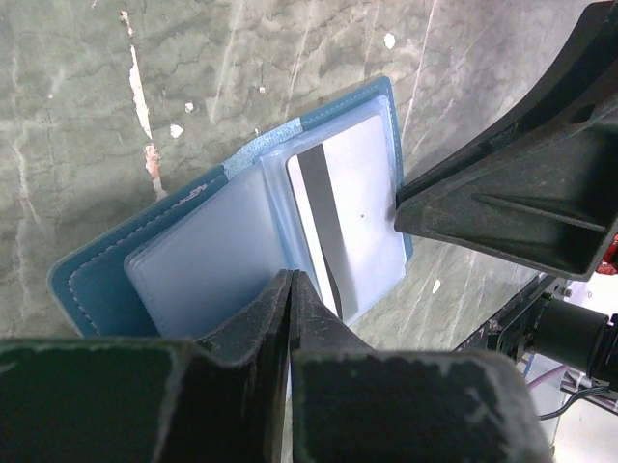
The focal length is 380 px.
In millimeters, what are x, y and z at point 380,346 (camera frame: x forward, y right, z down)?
(230, 44, 69)

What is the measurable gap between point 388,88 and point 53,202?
0.145m

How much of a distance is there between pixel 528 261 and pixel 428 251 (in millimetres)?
82

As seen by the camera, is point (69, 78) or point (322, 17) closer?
point (69, 78)

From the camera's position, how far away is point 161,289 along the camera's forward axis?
10.9cm

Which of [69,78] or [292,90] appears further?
[292,90]

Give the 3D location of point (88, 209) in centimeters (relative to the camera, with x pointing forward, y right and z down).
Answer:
(10.7, -6.3, -0.7)

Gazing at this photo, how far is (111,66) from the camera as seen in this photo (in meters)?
0.103

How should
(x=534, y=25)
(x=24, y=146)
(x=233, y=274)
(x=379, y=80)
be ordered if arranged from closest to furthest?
(x=24, y=146) < (x=233, y=274) < (x=379, y=80) < (x=534, y=25)

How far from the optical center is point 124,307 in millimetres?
115

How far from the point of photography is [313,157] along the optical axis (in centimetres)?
14.3

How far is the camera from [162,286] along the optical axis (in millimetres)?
109

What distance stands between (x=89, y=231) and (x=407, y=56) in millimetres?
161

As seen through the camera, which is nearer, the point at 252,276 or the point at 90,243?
the point at 90,243

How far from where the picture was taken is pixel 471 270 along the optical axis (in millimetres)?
292

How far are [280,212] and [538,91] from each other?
127mm

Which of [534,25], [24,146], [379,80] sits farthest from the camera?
[534,25]

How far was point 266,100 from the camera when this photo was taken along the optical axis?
5.43 inches

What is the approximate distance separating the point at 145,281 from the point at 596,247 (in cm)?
16.6

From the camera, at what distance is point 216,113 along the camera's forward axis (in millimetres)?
126

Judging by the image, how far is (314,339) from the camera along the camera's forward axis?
80 millimetres

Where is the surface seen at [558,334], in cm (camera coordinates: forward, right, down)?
(37.3, 25.0, 10.0)

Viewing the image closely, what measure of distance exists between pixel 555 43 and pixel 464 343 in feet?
0.837
